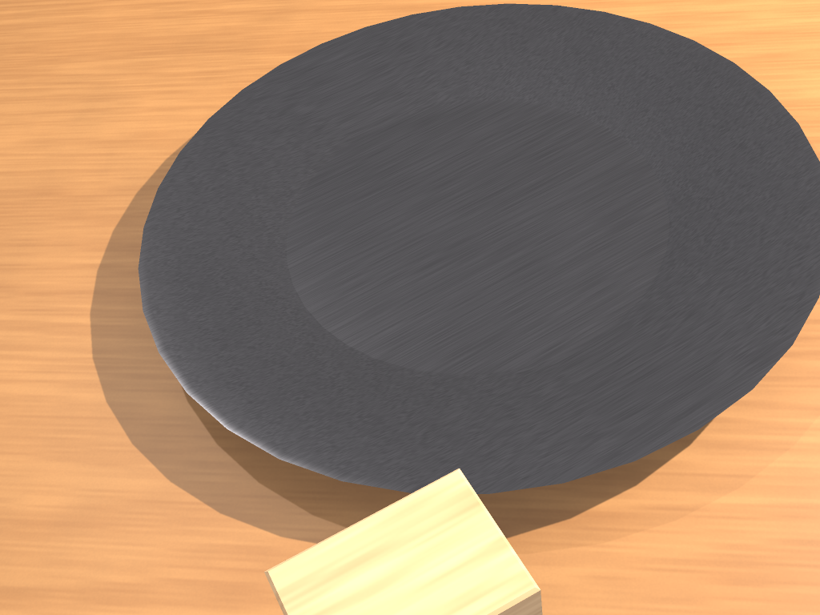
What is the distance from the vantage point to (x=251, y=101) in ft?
1.455

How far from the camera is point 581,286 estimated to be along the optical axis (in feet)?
1.191

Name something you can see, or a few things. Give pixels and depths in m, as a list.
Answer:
- plate [484,248]: 0.382 m

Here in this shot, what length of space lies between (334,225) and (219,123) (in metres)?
0.079

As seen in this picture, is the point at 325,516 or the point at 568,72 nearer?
the point at 325,516

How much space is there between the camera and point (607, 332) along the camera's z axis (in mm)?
347

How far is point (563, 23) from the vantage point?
452 mm

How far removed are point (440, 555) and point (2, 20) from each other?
1.472 ft

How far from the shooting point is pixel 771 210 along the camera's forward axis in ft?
1.189

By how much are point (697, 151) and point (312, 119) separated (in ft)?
0.545

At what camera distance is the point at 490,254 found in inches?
14.95

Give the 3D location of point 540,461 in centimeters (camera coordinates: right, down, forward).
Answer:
(4.0, 4.7, 30.3)

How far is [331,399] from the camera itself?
13.19 inches

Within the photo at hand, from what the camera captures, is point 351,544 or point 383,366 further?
point 383,366

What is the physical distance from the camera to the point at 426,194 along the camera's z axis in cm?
40.7

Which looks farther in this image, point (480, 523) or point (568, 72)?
point (568, 72)

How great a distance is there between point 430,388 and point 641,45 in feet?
0.647

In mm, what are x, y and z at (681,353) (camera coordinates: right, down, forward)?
(90, 15, 328)
